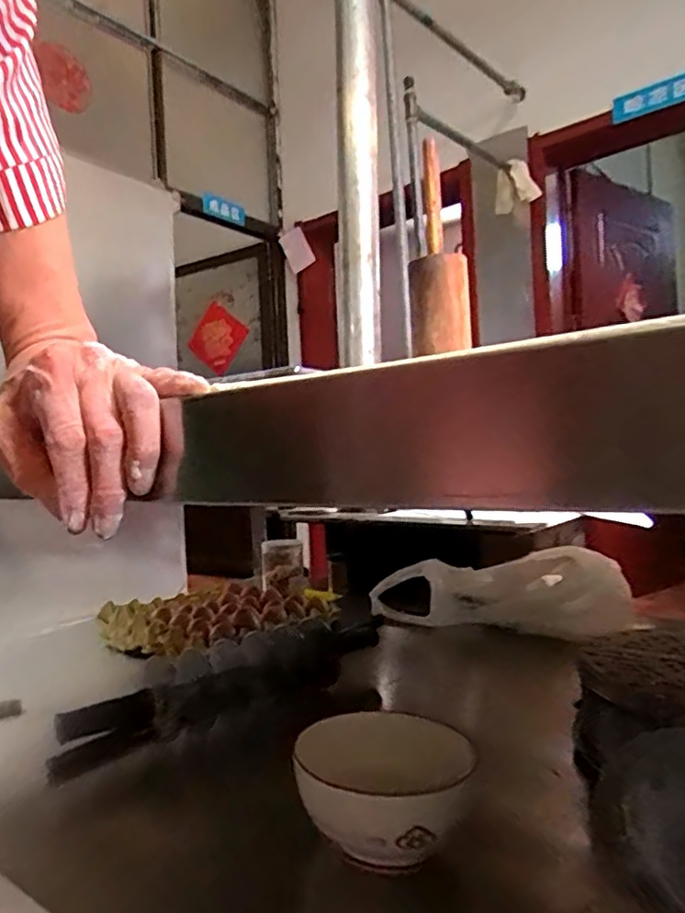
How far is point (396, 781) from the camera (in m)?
0.443
